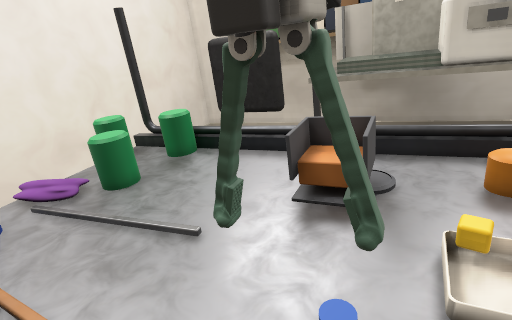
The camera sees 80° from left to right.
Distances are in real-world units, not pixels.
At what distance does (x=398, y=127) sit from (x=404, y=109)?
10.194 feet

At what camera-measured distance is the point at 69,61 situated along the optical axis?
2.75 m

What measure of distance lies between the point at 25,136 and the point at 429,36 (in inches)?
130.54

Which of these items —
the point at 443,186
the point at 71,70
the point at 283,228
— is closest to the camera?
the point at 283,228

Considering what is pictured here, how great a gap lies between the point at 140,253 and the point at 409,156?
2.017 feet

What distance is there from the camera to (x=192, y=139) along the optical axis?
3.138 ft

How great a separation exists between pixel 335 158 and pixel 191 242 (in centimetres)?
29.5

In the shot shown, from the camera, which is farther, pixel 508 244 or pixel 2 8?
pixel 2 8

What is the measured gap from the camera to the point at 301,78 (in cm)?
386.7

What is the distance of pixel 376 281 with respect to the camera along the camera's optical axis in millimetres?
384

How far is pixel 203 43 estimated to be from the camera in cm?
426.2

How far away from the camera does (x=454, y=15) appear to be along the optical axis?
6.552 ft

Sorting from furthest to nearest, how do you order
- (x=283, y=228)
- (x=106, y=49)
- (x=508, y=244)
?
(x=106, y=49) → (x=283, y=228) → (x=508, y=244)

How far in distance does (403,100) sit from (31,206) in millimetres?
3594

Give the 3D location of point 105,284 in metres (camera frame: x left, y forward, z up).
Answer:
(0.217, 0.443, -0.179)

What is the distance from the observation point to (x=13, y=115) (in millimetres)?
2377

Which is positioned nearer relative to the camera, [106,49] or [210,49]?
[210,49]

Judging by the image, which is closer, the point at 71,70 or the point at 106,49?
the point at 71,70

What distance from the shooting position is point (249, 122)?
4374 millimetres

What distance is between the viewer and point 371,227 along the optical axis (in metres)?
0.20

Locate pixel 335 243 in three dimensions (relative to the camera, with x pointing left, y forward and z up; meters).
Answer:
(-0.119, 0.463, -0.125)

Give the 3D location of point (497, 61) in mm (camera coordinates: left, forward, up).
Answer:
(-1572, 2006, 641)

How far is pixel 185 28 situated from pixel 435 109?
10.636ft
